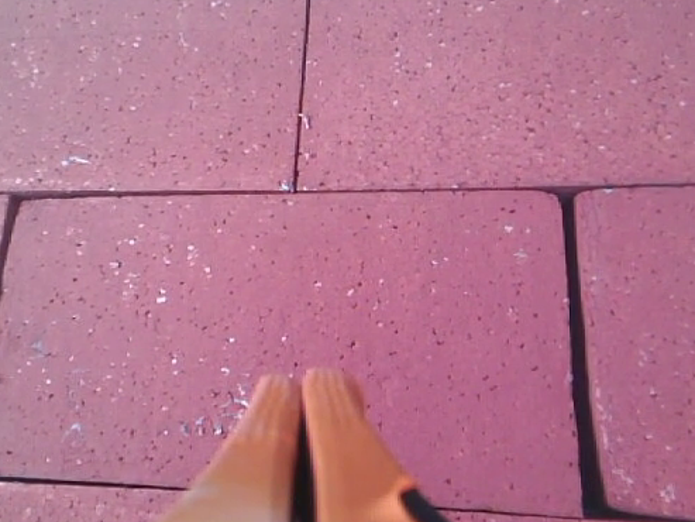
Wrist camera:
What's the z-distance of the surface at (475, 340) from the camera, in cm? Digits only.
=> 26.4
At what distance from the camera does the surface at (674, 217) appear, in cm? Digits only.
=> 26.4
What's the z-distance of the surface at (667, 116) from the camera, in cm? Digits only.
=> 27.6
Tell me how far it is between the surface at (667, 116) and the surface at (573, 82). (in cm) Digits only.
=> 3.7
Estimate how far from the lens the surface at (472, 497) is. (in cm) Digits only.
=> 24.8
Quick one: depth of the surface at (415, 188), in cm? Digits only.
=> 28.4
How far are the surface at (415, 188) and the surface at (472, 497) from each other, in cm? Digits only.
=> 11.8
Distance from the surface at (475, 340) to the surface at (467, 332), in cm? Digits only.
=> 0.4
